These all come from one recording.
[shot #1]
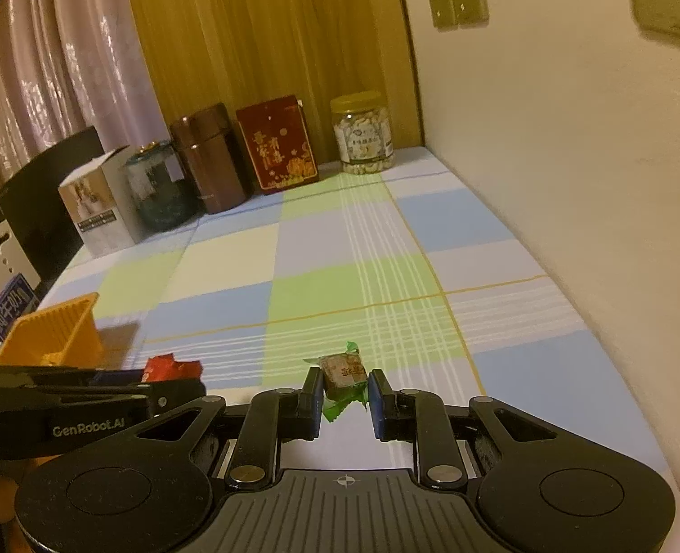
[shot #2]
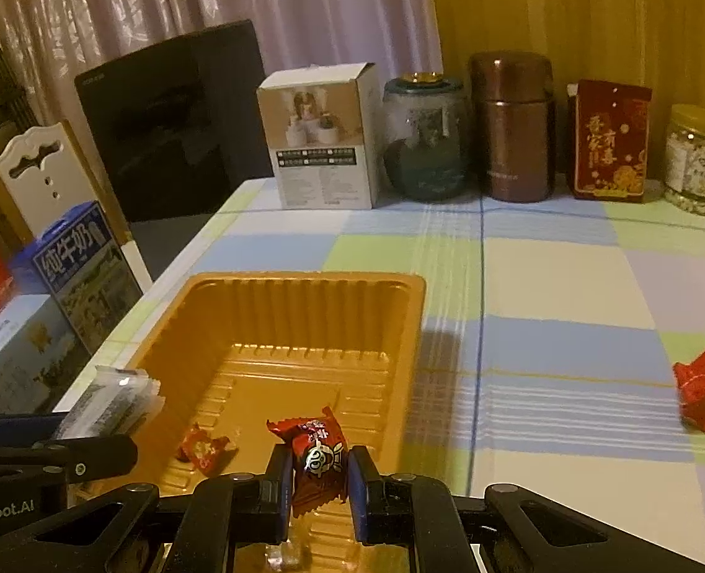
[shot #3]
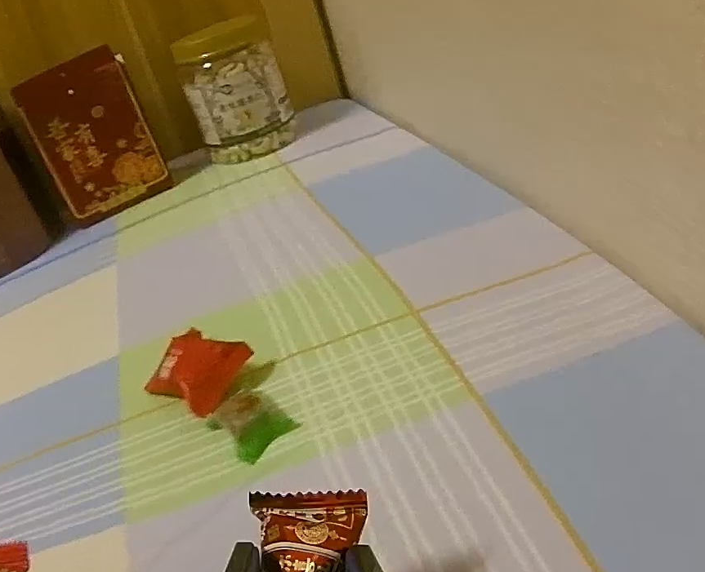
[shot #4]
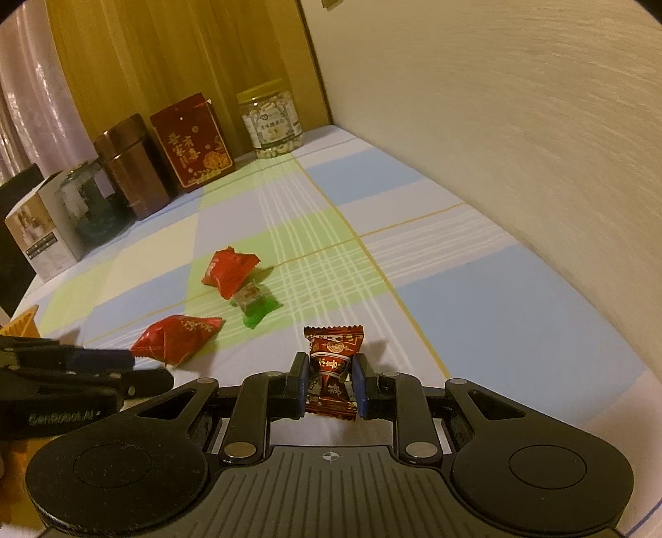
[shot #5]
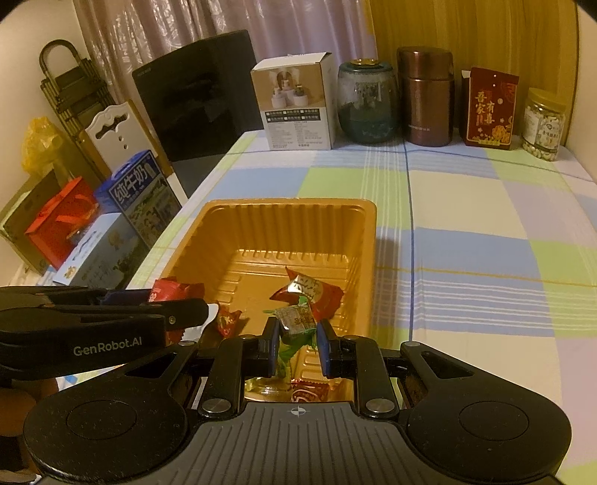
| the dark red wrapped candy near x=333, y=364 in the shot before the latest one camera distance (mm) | 142 |
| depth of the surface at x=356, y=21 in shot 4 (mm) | 300 |
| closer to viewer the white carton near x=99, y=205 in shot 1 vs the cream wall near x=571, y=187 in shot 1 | cream wall |
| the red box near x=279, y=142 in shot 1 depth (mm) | 544 |
